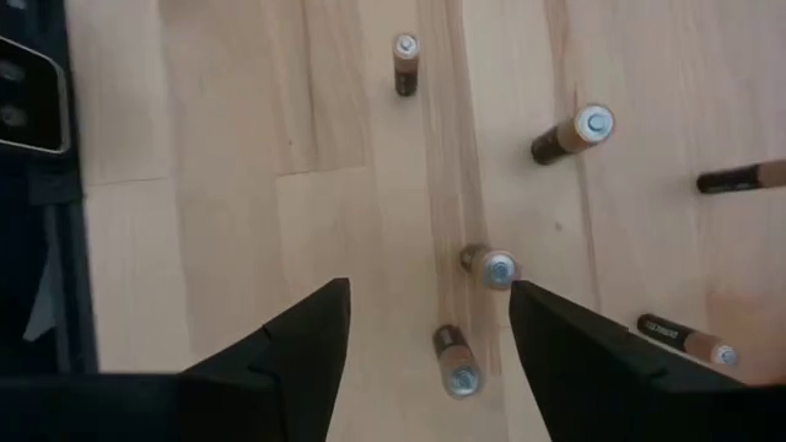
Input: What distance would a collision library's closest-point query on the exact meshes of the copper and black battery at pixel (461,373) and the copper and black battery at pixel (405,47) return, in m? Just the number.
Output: 0.100
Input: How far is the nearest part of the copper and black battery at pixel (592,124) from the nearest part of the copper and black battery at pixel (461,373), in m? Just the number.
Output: 0.077
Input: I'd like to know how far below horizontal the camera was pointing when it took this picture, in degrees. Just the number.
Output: 88
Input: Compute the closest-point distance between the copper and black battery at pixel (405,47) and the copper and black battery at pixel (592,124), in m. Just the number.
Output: 0.054
